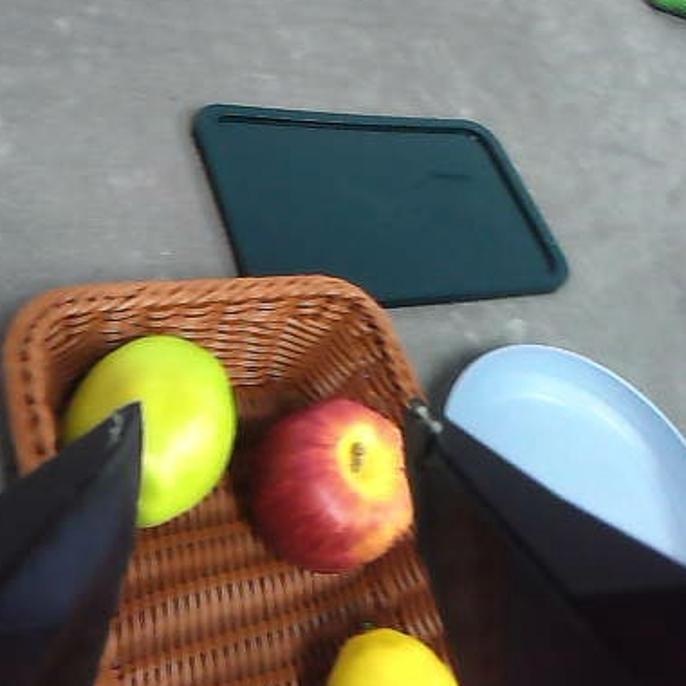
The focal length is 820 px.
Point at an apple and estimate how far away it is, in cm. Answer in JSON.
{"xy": [327, 468], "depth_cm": 34.1}
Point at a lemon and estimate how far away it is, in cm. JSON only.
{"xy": [383, 659], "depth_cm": 32.7}
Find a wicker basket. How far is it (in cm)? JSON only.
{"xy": [219, 618], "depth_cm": 35.7}
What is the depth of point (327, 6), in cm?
70.7
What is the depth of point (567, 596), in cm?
7.7
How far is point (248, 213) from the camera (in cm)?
51.8
